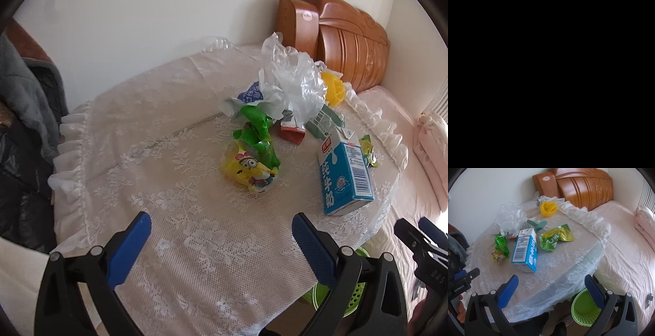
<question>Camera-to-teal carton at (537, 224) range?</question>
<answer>Around 247 millimetres.</answer>
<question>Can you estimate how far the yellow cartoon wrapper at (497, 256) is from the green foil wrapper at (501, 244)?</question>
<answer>Roughly 46 millimetres in a straight line.</answer>
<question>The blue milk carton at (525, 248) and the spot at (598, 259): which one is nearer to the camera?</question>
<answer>Going with the blue milk carton at (525, 248).</answer>
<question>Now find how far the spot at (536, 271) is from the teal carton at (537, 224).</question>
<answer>They're about 148 millimetres apart.</answer>
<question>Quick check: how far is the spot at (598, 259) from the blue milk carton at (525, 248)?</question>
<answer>approx 237 millimetres</answer>
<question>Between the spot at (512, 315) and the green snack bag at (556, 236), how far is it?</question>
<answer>About 294 millimetres apart.</answer>
